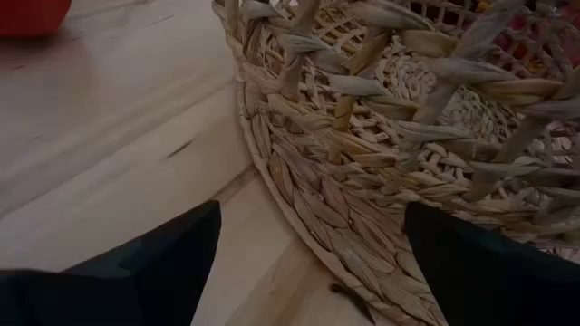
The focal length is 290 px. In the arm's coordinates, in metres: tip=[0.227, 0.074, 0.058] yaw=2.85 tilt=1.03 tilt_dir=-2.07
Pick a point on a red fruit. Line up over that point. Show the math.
Red fruit: pixel (31, 17)
Going straight down, the gripper lands at: (270, 273)
Error right in the image ~ -0.169 m
Error up in the image ~ 0.134 m
Image right, in the arm's axes = (cos(yaw), sin(yaw)) = (cos(2.85), sin(2.85)) = (-0.958, 0.287)
Image up, in the arm's axes = (-sin(yaw), cos(yaw)) = (-0.287, -0.958)
Move = error right * image right + error up * image up = -0.169 * (-0.958, 0.287) + 0.134 * (-0.287, -0.958) = (0.123, -0.177) m
Goal = tip + move = (0.227, 0.074) + (0.123, -0.177) = (0.350, -0.103) m
Length of the move = sqrt(0.123**2 + (-0.177)**2) = 0.216 m
Lined up before moving (within 0.02 m)? 0.216 >= 0.02, so no
